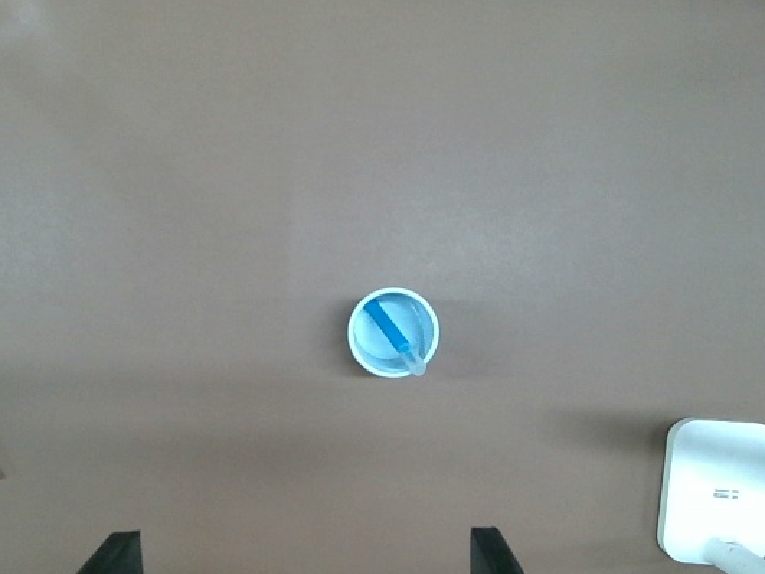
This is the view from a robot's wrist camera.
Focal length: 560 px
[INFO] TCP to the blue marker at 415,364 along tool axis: 39.1 cm
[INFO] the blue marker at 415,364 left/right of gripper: right
